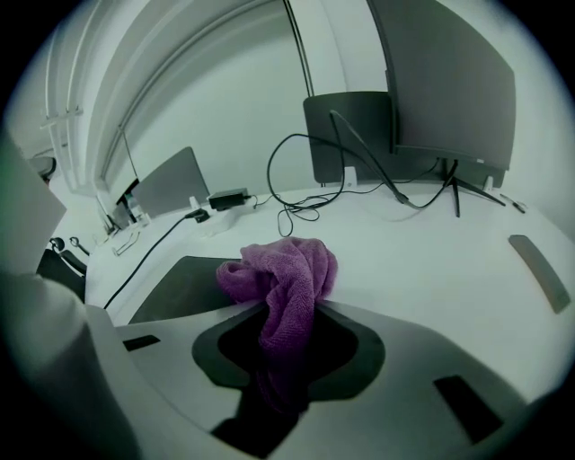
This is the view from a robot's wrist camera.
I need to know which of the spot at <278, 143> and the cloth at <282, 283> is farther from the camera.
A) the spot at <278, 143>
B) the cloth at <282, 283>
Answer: A
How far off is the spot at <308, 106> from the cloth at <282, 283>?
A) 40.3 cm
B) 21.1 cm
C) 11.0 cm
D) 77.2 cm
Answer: A
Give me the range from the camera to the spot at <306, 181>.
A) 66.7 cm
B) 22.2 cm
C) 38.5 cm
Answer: A
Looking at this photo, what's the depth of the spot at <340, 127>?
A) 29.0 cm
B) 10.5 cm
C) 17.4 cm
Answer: A
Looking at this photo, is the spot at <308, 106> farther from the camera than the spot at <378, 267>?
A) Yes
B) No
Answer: A
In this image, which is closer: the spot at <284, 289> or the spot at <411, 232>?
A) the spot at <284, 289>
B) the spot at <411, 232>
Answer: A
